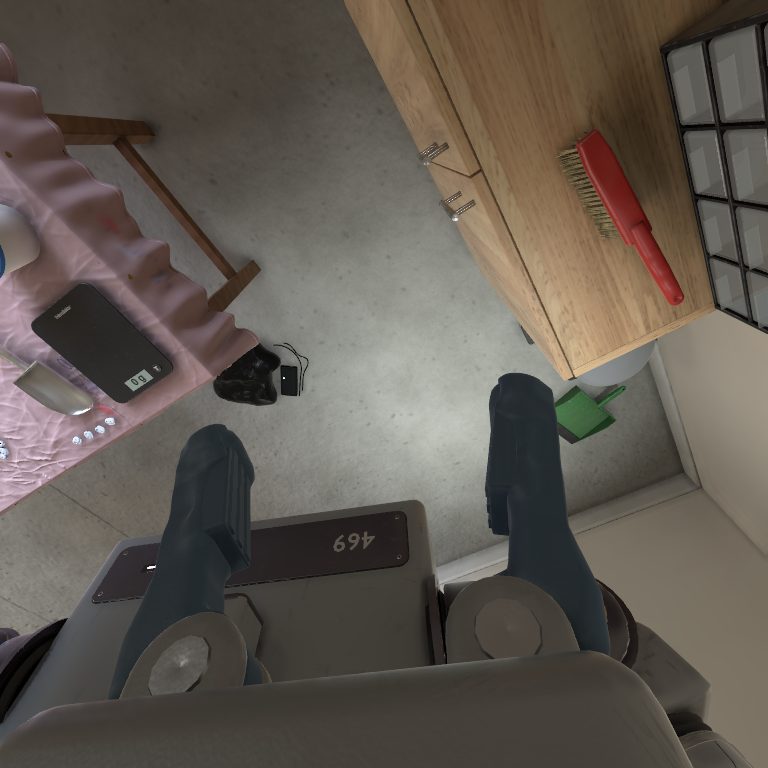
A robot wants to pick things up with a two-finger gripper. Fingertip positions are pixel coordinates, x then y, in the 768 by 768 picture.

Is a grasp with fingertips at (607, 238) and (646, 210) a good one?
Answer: Yes

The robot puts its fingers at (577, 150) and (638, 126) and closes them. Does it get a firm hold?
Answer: No

